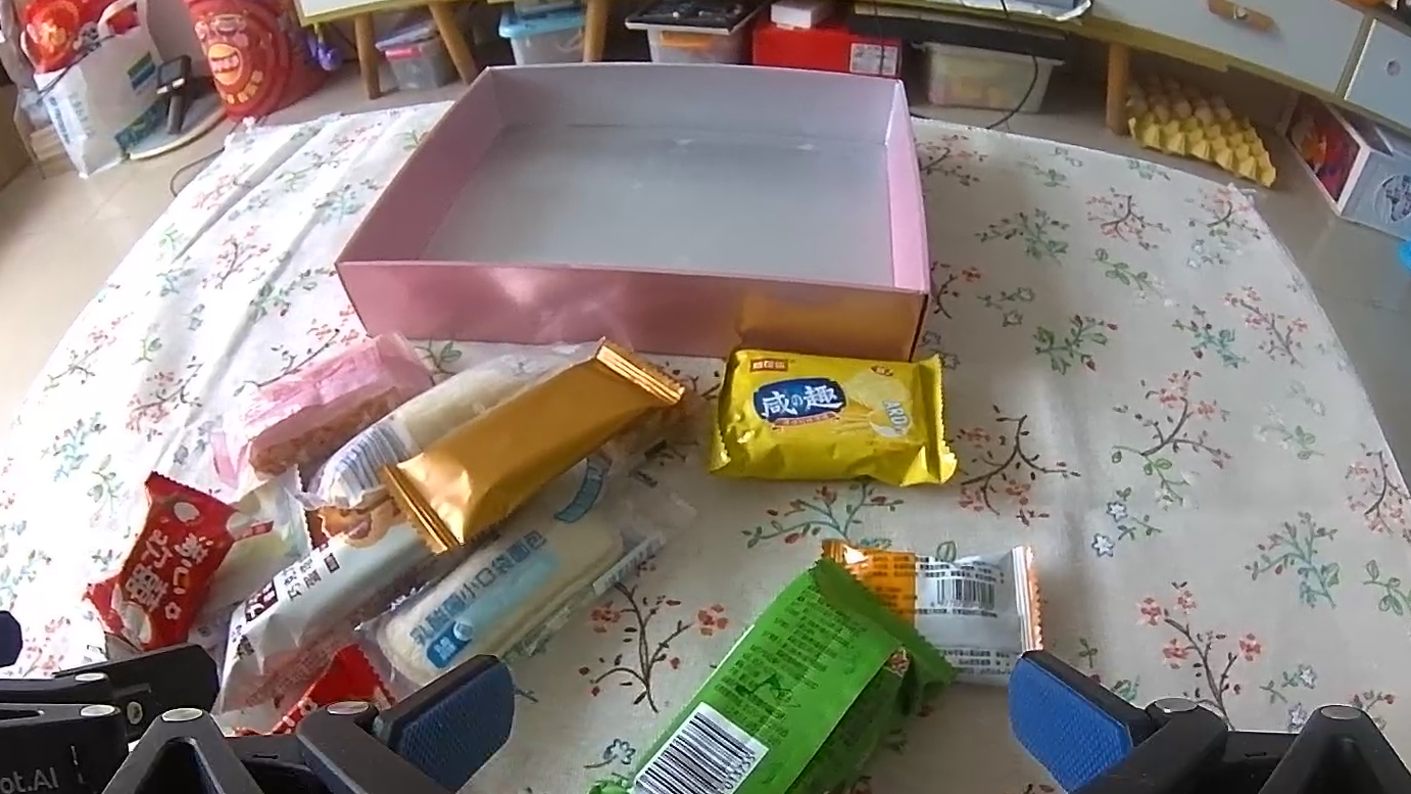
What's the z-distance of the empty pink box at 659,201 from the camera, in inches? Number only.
15.1
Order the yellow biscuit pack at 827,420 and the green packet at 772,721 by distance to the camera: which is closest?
green packet
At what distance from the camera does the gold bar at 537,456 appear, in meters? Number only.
0.237
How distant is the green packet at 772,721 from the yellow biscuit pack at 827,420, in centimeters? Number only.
12.1
